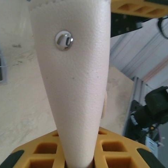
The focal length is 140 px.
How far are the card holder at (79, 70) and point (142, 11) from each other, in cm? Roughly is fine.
8 cm.
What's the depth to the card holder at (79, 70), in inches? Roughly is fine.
2 in.
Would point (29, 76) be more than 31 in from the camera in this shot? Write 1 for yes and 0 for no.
0
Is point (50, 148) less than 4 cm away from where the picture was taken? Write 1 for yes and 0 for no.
0
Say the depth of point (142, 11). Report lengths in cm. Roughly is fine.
9 cm.
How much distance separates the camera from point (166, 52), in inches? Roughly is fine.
25 in.
